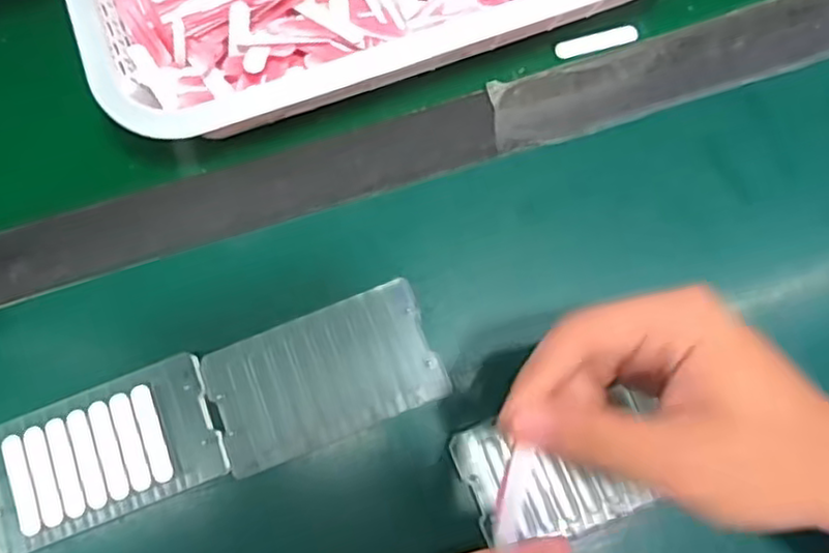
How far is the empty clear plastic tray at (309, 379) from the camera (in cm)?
37.7
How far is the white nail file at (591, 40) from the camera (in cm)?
43.5
